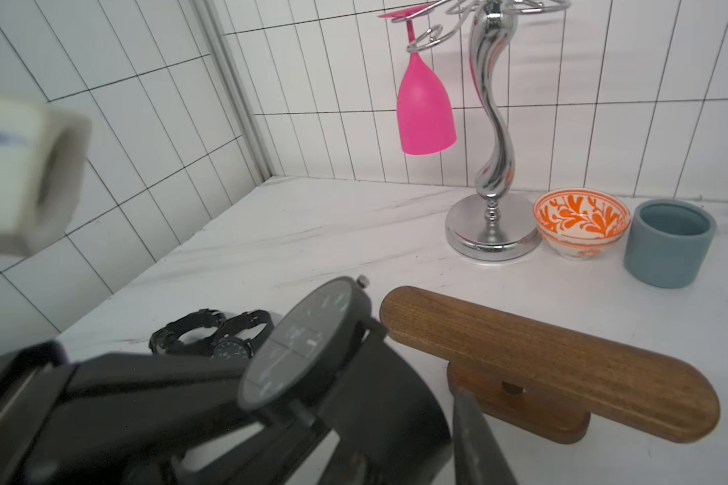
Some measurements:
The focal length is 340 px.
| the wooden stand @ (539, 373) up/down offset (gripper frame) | 12.5 cm down |
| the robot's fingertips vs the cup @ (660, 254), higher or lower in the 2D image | lower |
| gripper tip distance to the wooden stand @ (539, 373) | 19.9 cm |
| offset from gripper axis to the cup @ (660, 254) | 27.3 cm right / 11.0 cm down |
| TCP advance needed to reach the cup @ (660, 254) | 26.1 cm |
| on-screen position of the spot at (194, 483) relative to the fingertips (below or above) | below |
